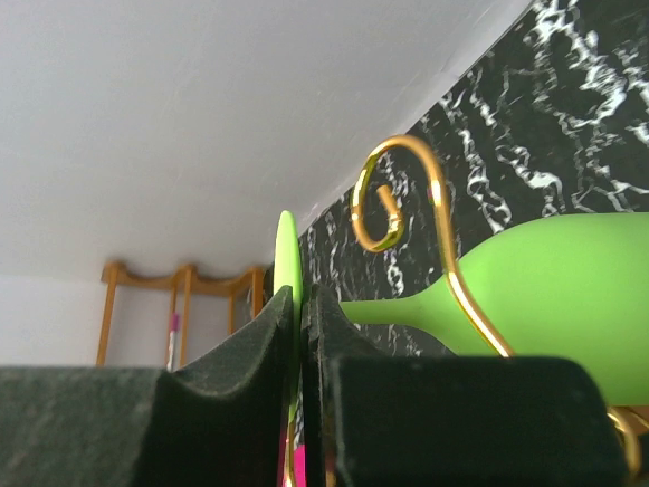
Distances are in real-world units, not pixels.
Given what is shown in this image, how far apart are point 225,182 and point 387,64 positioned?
1.022 ft

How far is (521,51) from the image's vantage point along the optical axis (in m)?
0.443

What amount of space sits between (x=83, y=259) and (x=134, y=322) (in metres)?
0.173

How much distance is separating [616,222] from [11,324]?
38.90 inches

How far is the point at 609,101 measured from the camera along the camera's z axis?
14.14 inches

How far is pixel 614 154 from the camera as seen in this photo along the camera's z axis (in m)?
0.349

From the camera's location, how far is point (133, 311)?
3.113 ft

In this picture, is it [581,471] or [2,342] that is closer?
[581,471]

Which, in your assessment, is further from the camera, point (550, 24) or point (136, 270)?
point (136, 270)

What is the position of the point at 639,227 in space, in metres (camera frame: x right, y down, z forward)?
(0.121, -0.006, 0.166)

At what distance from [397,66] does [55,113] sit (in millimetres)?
424

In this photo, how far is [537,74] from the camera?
42.2 cm

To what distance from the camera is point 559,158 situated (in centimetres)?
39.0

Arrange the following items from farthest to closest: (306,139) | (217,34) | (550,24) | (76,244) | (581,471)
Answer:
(76,244) > (306,139) > (217,34) > (550,24) > (581,471)

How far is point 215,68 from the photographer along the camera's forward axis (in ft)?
1.657

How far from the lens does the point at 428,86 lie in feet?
1.777

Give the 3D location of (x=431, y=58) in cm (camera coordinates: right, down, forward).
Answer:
(12.6, -21.6, 51.1)

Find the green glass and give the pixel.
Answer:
(572, 295)

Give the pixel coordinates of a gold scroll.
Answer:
(393, 216)
